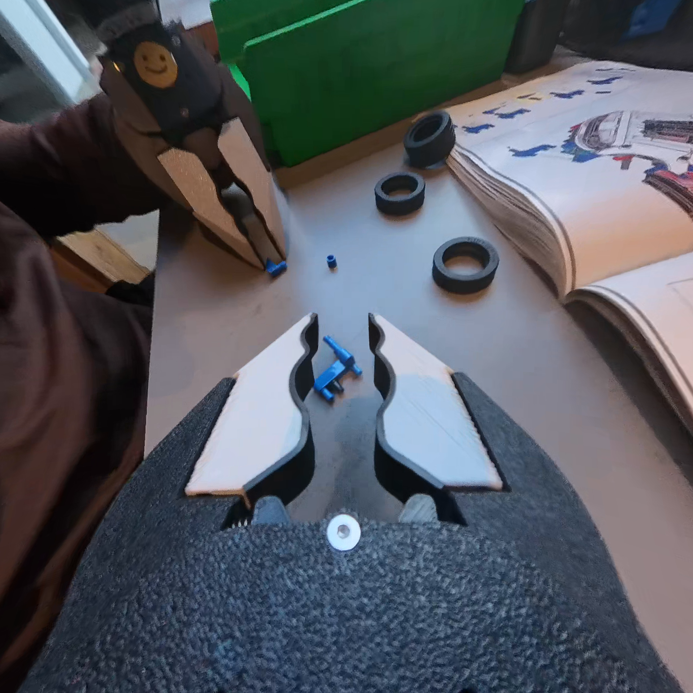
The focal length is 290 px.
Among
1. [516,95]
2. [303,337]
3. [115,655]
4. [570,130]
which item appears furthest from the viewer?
[516,95]

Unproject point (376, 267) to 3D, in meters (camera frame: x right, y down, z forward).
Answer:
(0.024, -0.062, 0.229)

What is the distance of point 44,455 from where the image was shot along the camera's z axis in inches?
6.81

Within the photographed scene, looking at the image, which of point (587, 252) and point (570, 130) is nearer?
point (587, 252)

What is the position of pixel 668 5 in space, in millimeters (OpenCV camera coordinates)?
(273, -289, 247)

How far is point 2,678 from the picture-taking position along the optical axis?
0.17m

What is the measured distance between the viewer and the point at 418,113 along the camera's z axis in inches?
12.98

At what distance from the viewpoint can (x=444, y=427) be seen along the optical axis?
77mm

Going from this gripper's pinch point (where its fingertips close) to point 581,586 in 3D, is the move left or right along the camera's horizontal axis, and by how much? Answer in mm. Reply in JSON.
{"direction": "right", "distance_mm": 40}

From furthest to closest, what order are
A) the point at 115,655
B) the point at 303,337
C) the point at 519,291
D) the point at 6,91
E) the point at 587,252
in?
the point at 6,91, the point at 519,291, the point at 587,252, the point at 303,337, the point at 115,655

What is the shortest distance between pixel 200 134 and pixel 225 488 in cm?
26.4

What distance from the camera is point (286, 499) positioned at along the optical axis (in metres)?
0.07

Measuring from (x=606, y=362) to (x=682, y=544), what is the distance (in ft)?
0.28

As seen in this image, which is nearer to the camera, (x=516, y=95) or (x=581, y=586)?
(x=581, y=586)

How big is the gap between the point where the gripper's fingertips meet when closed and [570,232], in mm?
144

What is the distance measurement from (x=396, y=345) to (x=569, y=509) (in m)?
0.07

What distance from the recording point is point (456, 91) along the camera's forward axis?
326 mm

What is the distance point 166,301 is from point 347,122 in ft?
0.85

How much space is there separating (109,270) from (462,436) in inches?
37.12

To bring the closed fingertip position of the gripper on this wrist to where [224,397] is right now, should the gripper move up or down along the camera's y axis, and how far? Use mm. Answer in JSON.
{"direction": "down", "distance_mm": 29}

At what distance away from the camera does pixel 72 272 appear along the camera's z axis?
0.68 m

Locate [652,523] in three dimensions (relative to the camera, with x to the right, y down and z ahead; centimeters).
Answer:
(13.4, 7.8, 12.8)

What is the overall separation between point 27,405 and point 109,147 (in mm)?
228

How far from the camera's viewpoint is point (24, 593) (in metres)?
0.17

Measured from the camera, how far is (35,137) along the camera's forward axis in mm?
261

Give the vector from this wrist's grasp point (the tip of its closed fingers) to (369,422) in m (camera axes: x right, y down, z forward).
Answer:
(0.014, 0.059, 0.019)

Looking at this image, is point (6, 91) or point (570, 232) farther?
point (6, 91)
